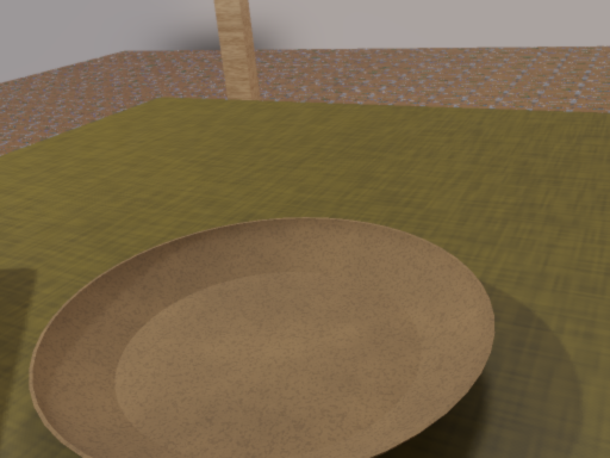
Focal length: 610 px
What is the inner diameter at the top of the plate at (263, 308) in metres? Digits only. 0.19
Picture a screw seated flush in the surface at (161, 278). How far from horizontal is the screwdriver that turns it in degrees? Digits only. 58
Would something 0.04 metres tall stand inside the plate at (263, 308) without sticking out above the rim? no
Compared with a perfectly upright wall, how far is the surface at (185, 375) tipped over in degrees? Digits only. 90
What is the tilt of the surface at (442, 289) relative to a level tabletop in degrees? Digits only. 34
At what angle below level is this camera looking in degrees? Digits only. 25
